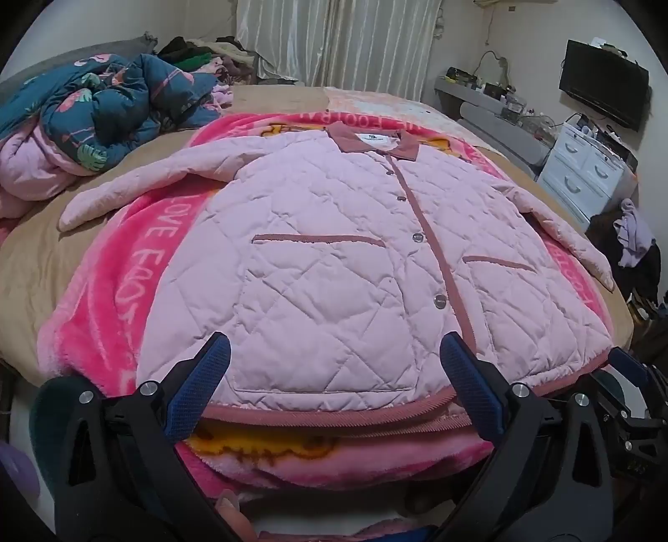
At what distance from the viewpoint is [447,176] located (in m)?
0.476

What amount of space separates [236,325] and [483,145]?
1220 millimetres

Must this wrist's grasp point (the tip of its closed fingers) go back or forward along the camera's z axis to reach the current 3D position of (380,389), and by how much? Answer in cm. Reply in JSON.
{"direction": "forward", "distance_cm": 4.4}

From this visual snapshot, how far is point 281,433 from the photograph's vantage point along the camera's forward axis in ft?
0.564

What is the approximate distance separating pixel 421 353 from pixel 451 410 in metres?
0.062

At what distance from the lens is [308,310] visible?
0.686 ft

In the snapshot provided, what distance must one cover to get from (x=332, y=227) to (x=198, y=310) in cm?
17.6

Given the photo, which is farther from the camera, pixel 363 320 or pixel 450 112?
pixel 450 112

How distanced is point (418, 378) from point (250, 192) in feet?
1.054

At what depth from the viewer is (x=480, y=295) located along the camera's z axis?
0.244m

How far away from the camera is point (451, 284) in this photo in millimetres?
249

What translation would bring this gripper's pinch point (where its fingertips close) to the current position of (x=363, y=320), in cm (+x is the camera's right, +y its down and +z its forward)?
(2.5, 1.0, 7.7)

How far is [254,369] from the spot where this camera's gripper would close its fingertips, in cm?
8.3

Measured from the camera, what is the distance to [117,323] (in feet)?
0.644

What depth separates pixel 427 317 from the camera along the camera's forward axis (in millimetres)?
219

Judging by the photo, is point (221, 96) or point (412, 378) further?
point (221, 96)

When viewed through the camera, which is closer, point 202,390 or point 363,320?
point 202,390

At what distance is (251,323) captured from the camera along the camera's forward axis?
0.197 metres

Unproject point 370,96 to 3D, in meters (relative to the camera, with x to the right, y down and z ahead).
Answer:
(0.241, -1.096, 1.388)

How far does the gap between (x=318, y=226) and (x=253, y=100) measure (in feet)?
3.718

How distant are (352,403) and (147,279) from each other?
25.9cm

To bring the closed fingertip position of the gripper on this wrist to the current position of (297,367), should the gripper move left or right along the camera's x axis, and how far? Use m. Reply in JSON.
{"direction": "left", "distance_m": 0.026}

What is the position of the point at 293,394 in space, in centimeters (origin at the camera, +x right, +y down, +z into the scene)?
(-2.9, 9.3, 16.7)

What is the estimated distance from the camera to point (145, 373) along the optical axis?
15.1cm

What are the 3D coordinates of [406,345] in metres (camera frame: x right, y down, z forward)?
(0.060, 0.065, 0.196)

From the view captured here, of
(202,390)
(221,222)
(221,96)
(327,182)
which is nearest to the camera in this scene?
(202,390)

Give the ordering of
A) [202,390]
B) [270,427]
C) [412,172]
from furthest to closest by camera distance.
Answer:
[412,172] > [270,427] > [202,390]
